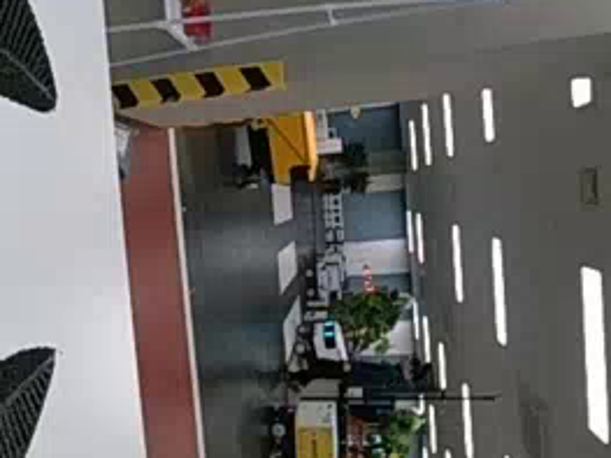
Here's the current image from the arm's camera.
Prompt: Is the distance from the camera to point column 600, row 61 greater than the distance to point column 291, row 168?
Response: no

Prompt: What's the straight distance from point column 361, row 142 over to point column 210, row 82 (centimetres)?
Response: 840 cm

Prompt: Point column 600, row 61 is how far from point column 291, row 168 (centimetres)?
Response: 278 cm

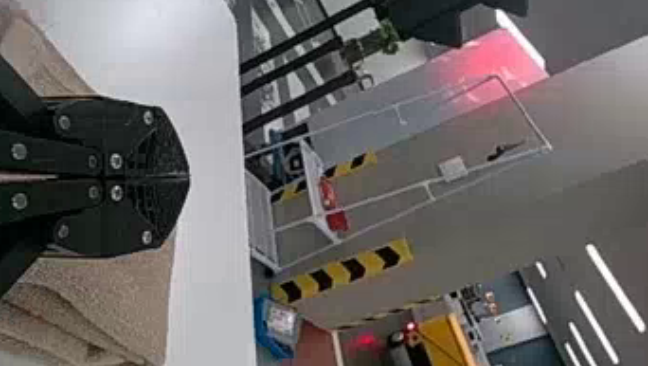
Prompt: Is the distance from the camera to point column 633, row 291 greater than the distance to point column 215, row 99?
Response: yes

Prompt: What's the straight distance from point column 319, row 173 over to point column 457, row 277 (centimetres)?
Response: 104 cm

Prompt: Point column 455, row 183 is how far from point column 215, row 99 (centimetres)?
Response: 179 cm

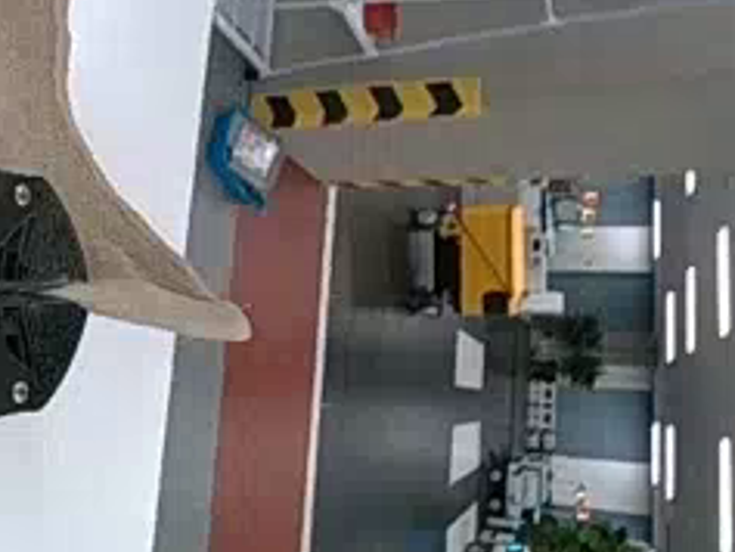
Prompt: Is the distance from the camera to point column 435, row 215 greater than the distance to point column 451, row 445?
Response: no

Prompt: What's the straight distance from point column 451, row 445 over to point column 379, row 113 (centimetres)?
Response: 481 cm

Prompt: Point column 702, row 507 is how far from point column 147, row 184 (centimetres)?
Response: 981 cm

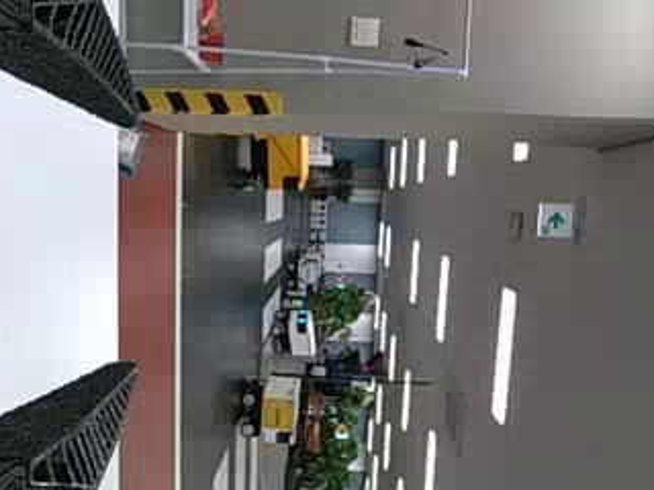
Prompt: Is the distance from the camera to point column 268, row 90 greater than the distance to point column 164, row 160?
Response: no

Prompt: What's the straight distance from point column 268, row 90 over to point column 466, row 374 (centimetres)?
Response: 439 cm

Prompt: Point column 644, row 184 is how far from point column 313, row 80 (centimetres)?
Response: 183 cm

